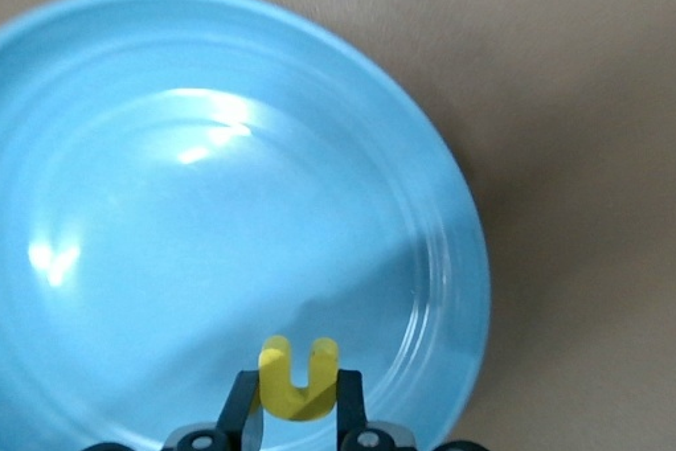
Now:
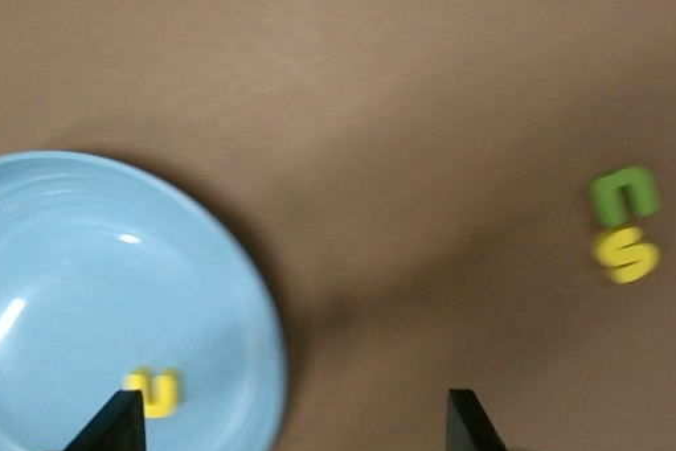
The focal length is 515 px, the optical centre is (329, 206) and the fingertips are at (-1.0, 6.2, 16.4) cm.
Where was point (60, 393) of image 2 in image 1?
[156, 349]
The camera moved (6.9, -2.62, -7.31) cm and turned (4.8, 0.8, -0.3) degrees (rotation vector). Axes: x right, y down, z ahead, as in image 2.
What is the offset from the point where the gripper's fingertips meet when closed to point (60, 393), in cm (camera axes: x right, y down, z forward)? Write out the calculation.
Same point in image 1: (156, 349)
Lens distortion: small
Without the rotation = (156, 349) rotated by (-4.8, -0.8, 0.3) degrees = (142, 397)
Disparity in x = 142 - 60 = 82 px
Pixels from centre = 142 - 329 = -187 px
Depth = (focal length * move right - pixels from centre * move ahead) / disparity = (515 * 6.9 - (-187) * (-7.31)) / 82 = (3553.5 - 1366.97) / 82 = 2186.53 / 82 = 26.7 cm
Right of the camera ≈ -14.2 cm
Down from the camera ≈ 9.8 cm
Offset = (right, down, depth) - fingertips = (-14.2, 9.8, 26.7) - (-1.0, 6.2, 16.4) = (-13.2, 3.6, 10.3) cm
Would the fingertips close on that exact spot? no
